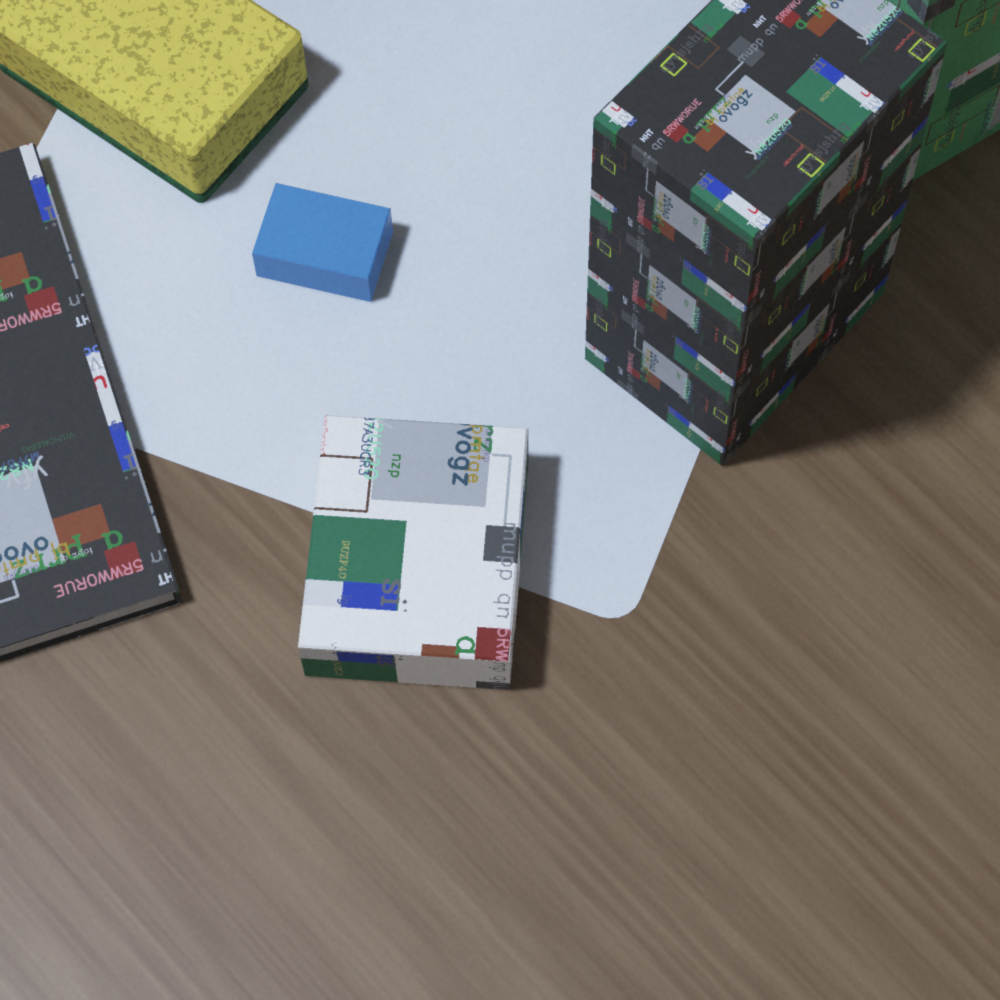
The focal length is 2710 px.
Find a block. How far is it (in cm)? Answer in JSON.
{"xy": [322, 242], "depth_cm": 99.1}
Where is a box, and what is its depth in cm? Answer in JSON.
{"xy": [415, 552], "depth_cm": 92.9}
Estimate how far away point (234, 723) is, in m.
0.938
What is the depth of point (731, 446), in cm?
96.4
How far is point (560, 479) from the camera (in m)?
0.973
